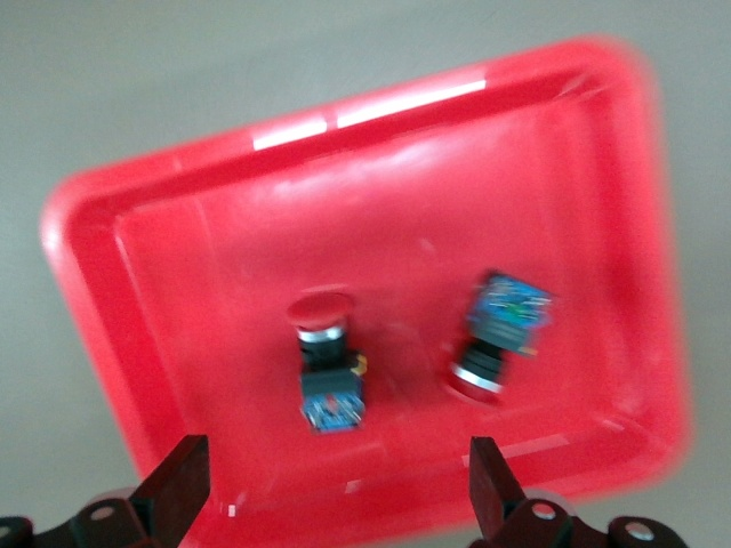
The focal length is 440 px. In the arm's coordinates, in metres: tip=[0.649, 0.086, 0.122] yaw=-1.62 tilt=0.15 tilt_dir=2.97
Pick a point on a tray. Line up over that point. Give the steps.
Tray: at (230, 252)
Spot straight below the gripper: (356, 328)
Error right in the picture ≈ -0.079 m
Error up in the picture ≈ 0.052 m
Picture right, in the arm's axes = (cos(yaw), sin(yaw)) = (cos(-1.62), sin(-1.62)) = (-0.049, -0.999)
Picture up, in the arm's axes = (-sin(yaw), cos(yaw)) = (0.999, -0.049)
Move = error right × picture right + error up × picture up = -0.079 × (-0.049, -0.999) + 0.052 × (0.999, -0.049) = (0.056, 0.076) m
Target = tip + move = (0.649, 0.086) + (0.056, 0.076) = (0.705, 0.162) m
Distance to move = √(0.056² + 0.076²) = 0.094 m
Lined up already (within 0.02 m)? 0.094 ≥ 0.02, so no
